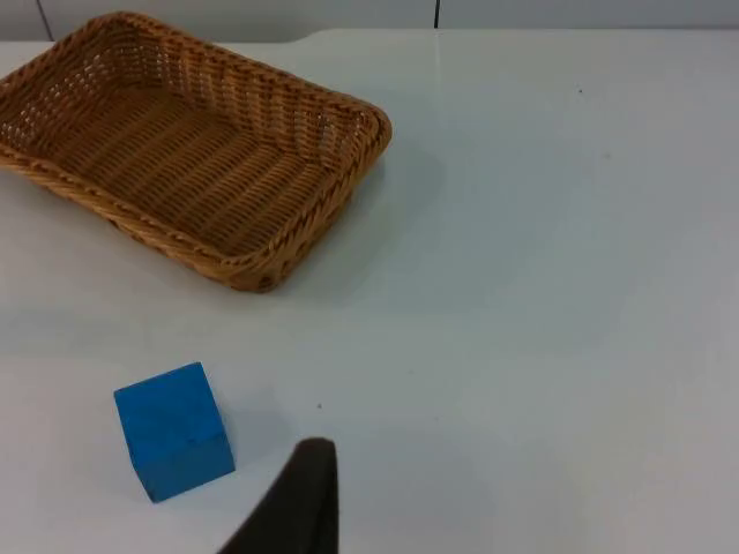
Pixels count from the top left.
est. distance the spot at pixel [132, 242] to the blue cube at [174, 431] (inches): 8.0
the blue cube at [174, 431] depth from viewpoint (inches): 15.0
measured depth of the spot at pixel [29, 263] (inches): 20.5
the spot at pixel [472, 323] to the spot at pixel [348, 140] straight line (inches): 7.0
